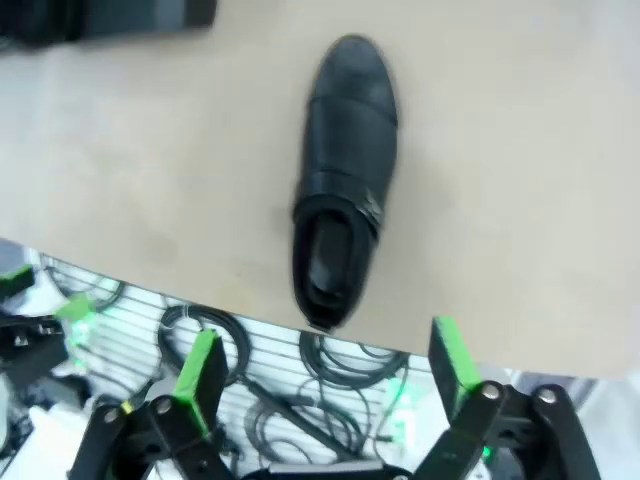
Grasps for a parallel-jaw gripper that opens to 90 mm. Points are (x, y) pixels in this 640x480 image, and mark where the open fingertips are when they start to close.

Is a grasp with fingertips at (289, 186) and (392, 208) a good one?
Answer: Yes

